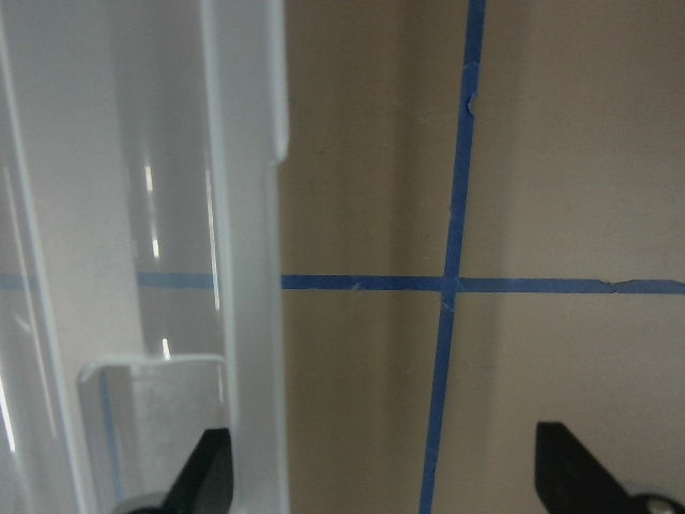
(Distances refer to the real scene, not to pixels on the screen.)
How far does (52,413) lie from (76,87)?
0.706 feet

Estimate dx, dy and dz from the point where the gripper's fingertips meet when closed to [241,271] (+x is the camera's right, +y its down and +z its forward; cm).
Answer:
(-7.8, -4.8, 15.8)

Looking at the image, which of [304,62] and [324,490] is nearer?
[304,62]

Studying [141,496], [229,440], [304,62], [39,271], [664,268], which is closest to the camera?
[229,440]

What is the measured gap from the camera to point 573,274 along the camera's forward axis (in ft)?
1.096

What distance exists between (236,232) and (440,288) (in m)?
0.138

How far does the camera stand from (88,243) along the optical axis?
12.04 inches

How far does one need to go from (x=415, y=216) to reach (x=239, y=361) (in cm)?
15.2

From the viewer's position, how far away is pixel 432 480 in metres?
0.375

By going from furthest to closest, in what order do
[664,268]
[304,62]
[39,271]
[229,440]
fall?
[664,268] > [39,271] > [304,62] > [229,440]

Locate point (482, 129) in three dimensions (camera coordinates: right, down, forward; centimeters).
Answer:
(8.4, -7.8, 30.3)

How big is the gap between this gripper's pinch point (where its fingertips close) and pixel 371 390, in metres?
0.193

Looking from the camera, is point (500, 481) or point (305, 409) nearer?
point (305, 409)

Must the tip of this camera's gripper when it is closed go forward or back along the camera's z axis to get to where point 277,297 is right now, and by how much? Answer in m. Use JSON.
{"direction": "forward", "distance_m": 0.164}

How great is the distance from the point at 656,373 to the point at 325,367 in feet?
0.790

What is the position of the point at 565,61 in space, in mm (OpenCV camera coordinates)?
(131, -116, 295)

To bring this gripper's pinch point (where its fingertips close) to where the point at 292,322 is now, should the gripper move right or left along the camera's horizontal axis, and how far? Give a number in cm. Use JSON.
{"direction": "left", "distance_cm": 4.6}

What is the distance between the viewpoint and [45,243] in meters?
0.304

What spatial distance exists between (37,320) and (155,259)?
0.087m

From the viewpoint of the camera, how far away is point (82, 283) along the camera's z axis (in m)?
0.313

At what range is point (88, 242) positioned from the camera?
0.306 metres

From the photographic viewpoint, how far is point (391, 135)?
30.0cm

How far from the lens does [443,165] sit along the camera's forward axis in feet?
1.009

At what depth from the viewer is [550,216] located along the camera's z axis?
32.2 centimetres

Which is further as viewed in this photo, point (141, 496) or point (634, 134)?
point (141, 496)

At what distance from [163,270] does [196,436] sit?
123mm

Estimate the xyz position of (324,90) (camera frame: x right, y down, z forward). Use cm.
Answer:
(-1.2, -9.7, 29.0)
